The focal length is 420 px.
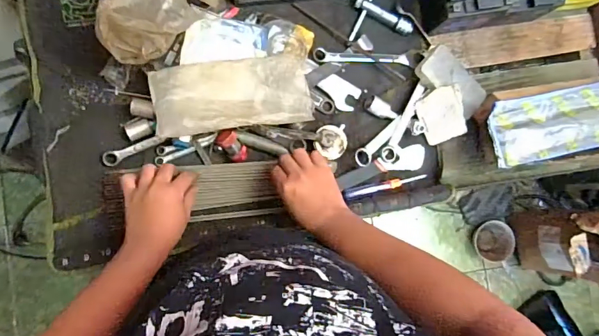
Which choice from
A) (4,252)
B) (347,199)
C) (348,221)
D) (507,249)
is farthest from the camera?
(507,249)

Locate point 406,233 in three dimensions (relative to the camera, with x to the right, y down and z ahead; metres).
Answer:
(0.405, 0.249, 1.610)

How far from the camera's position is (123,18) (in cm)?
52.1

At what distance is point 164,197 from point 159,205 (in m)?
0.013

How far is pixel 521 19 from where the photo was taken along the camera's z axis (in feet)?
2.436

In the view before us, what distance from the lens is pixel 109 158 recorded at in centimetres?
65.4

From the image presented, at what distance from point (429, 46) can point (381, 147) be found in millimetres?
199

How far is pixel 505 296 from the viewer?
1557 millimetres

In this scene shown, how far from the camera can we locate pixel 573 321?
1480 millimetres

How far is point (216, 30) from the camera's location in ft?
2.150

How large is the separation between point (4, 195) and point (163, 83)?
1024mm

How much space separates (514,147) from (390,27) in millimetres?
289

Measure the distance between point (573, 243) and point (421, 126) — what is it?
0.759 metres

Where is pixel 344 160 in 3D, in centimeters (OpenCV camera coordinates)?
(7.7, -1.3, 72.7)

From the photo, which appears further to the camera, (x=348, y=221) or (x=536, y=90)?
(x=536, y=90)

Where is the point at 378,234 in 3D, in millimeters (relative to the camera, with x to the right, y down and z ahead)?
(103, 86, 551)

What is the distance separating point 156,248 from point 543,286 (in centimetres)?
149.6

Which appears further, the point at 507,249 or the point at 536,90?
the point at 507,249

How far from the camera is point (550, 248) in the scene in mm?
1329

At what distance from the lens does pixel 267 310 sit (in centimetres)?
32.3

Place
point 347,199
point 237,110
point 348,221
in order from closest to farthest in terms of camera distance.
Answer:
point 348,221
point 237,110
point 347,199

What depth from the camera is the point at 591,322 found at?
1.533m

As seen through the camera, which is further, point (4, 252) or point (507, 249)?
point (507, 249)
